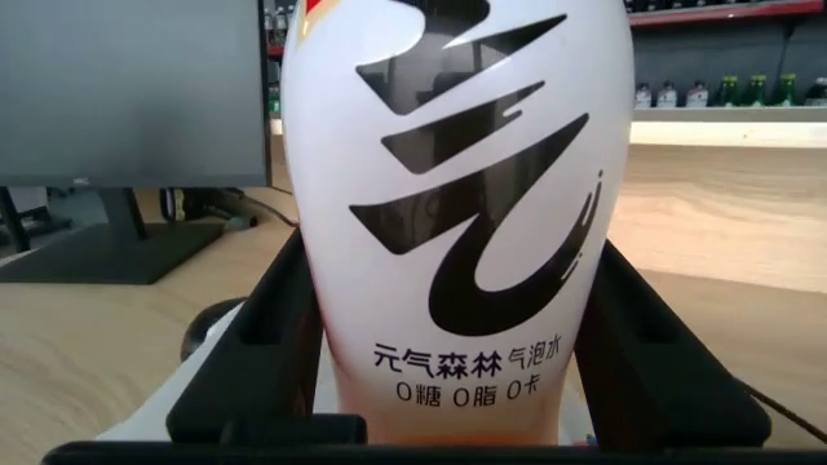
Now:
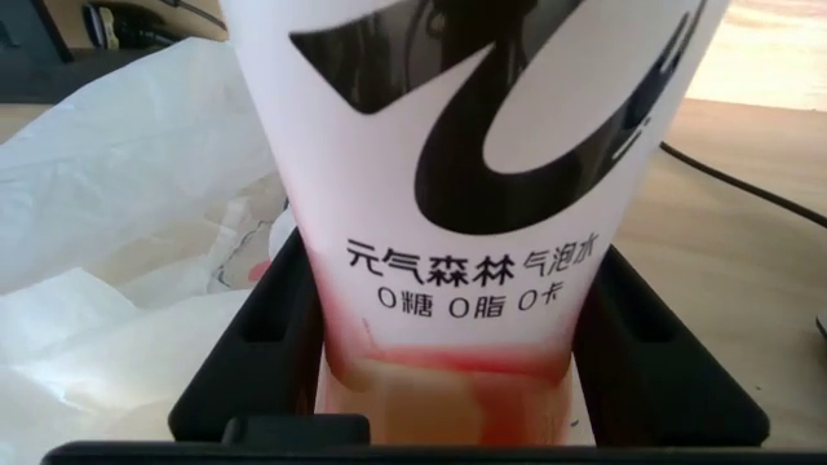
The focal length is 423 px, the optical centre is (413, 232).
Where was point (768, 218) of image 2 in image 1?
[790, 434]
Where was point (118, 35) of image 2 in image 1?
[185, 209]
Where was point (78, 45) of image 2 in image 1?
[152, 221]
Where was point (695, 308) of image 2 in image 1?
out of view
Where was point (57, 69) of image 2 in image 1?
[135, 247]
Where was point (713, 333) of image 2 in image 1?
out of view
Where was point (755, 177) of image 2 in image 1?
[770, 378]
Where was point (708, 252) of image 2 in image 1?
out of view
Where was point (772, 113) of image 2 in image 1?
[777, 294]
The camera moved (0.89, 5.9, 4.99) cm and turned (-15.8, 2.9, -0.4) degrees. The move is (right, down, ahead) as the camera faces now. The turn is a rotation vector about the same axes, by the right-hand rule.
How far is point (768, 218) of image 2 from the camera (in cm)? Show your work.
In image 1: (790, 434)
Lens distortion: small
Corrected for the turn = (790, 434) rotated by (15.8, -2.9, 0.4) degrees = (724, 302)
Parallax in y = 302 - 218 = 84 px
Pixels from centre = 302 - 232 = 70 px
Depth = (focal length × move down - pixels from centre × move ahead) / parallax = (423 × 5.9 - 70 × 4.99) / 84 = (2495.7 - 349.3) / 84 = 2146.4 / 84 = 25.6 cm
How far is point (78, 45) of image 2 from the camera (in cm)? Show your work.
In image 1: (152, 221)
Lens distortion: small
Corrected for the turn = (152, 221) rotated by (15.8, -2.9, 0.4) degrees = (108, 96)
Parallax in y = 96 - 45 = 51 px
Pixels from centre = 96 - 232 = -136 px
Depth = (focal length × move down - pixels from centre × move ahead) / parallax = (423 × 5.9 - (-136) × 4.99) / 51 = (2495.7 - (-678.64)) / 51 = 3174.34 / 51 = 62.2 cm
